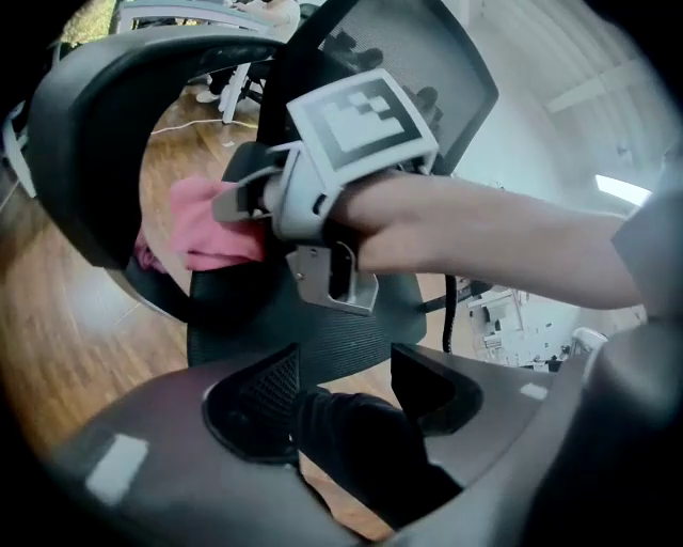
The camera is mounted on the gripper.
Give the 3D distance separating the seat at (287, 319) and the surface at (314, 298).
A) 0.090 m
B) 0.143 m
Answer:
A) 0.090 m
Give the 3D distance separating the surface at (465, 311) and the surface at (410, 202).
A) 2.681 m
B) 1.321 m
Answer:
A) 2.681 m
Give the 3D distance separating the surface at (409, 324) and the surface at (395, 330).
A) 0.051 m
B) 0.030 m
C) 0.152 m
D) 0.088 m
Answer:
A) 0.051 m
Give the 3D distance separating the surface at (291, 192) and the surface at (333, 175).
A) 0.020 m
B) 0.045 m
C) 0.068 m
D) 0.030 m
Answer:
D) 0.030 m
Would the surface at (333, 175) be farther from the viewpoint than the seat at (287, 319)?
A) Yes
B) No
Answer:
B) No
I want to know how far the surface at (291, 192) is from the camera.
A) 0.171 m
B) 0.509 m
C) 0.295 m
D) 0.099 m
Answer:
D) 0.099 m
